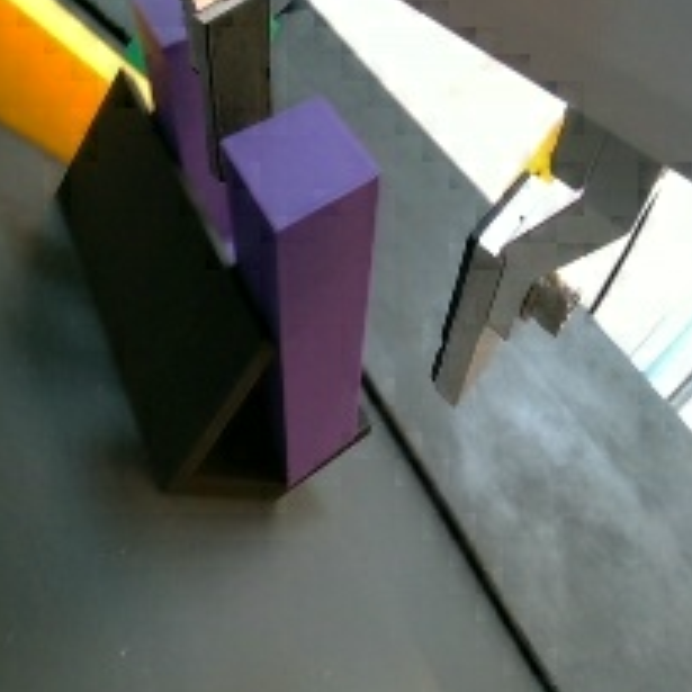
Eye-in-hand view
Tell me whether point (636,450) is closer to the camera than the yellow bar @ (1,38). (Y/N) N
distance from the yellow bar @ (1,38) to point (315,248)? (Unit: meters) Approximately 0.156 m.
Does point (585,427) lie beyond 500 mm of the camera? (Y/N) N
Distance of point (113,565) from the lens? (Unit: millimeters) Roughly 125 mm.
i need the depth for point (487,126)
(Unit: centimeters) About 79.1 cm.
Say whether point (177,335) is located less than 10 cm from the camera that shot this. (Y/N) N
